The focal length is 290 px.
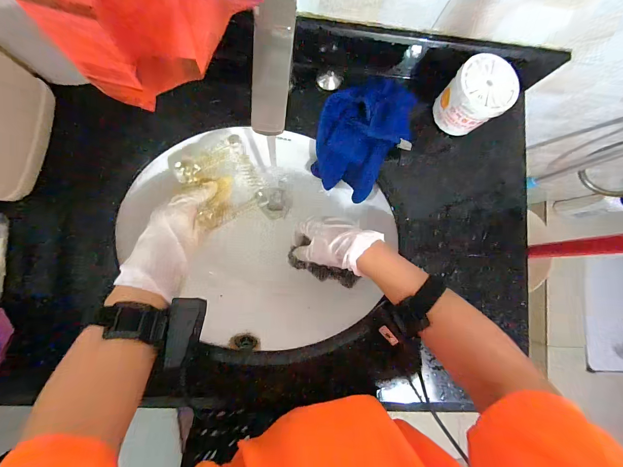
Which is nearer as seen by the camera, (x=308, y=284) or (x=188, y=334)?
(x=188, y=334)

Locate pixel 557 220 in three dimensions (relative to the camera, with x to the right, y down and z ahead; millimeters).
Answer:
(999, -52, 1173)

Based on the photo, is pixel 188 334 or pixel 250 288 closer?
pixel 188 334

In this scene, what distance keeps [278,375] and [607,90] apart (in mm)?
717

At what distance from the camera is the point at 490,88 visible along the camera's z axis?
1.192ft

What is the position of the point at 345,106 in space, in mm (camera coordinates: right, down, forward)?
(48, -180, 407)

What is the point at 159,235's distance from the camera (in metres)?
0.323

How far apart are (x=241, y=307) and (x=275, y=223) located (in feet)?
0.521

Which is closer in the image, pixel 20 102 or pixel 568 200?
pixel 20 102

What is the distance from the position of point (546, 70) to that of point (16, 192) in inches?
28.13

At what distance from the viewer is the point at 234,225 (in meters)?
0.501

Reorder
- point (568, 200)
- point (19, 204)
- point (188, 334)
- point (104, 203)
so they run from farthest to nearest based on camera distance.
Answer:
point (568, 200) → point (104, 203) → point (19, 204) → point (188, 334)

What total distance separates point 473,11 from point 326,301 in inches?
17.24

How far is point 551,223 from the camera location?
3.951 ft

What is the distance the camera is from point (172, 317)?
0.307 m

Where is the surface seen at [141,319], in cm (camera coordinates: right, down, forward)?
(-17.3, 8.8, 29.4)

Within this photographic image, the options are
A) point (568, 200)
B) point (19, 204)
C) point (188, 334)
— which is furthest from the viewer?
point (568, 200)

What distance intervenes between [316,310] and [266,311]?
0.267 feet

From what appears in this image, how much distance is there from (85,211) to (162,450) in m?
0.386

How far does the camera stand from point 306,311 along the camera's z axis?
48.2cm

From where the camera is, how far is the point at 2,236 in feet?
1.162

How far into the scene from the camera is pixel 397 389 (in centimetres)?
33.5

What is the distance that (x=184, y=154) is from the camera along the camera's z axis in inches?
16.34
